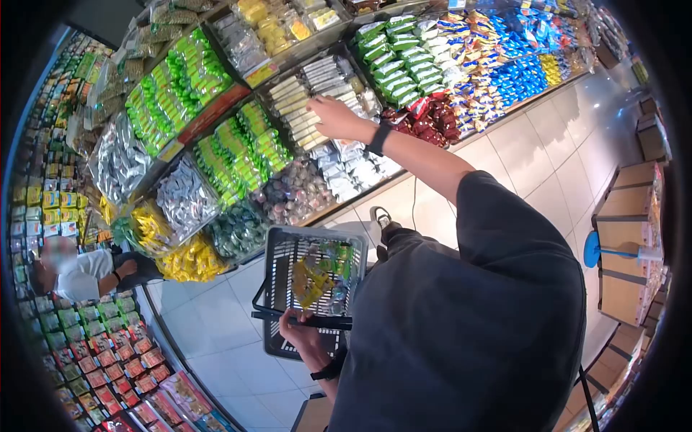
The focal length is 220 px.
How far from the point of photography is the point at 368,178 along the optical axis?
32.83 inches

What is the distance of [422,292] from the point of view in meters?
0.270

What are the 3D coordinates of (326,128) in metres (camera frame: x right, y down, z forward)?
(-0.028, -0.188, 0.448)

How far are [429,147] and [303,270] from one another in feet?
2.322

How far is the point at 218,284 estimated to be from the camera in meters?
1.655

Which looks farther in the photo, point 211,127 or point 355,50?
point 211,127

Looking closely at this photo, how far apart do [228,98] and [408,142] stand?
510mm

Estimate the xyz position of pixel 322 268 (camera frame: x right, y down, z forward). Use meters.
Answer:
(-0.066, 0.213, 0.891)

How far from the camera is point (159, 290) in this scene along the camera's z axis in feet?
5.394

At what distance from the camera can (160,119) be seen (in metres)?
0.376

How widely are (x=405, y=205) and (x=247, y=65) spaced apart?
4.446ft

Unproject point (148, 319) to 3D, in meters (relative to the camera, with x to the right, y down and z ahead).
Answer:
(-2.083, 1.124, 1.541)

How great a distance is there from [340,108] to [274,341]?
0.770 m

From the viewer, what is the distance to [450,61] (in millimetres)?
504

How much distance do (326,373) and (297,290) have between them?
49.7 centimetres

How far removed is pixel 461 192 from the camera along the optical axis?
12.02 inches

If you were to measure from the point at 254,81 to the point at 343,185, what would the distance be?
20.13 inches

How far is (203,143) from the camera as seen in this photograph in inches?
23.96

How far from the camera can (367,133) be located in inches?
15.79
